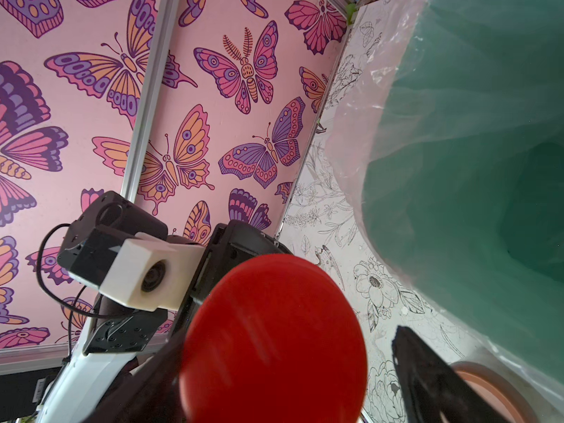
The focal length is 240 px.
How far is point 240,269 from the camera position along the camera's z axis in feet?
0.285

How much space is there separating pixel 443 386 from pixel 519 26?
0.236 metres

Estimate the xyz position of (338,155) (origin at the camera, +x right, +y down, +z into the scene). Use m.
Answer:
(0.044, -0.040, 0.180)

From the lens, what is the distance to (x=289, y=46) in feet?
2.007

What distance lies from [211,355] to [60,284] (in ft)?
2.342

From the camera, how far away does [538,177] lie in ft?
0.871

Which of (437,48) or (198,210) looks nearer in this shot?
(437,48)

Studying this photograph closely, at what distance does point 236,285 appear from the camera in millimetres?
83

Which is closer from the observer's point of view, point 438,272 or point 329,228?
point 438,272

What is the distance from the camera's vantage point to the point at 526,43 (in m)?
0.174

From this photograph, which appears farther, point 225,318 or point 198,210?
point 198,210

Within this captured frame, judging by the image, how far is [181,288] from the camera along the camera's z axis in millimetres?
185

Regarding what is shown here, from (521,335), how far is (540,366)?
0.012 metres

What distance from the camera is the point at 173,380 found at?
0.272ft

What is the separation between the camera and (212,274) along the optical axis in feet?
0.643

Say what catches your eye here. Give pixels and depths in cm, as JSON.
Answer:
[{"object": "red lid", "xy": [276, 340], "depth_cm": 7.8}]

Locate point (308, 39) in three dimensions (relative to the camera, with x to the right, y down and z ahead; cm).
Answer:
(7.4, -43.0, 62.9)

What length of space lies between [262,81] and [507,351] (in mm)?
651
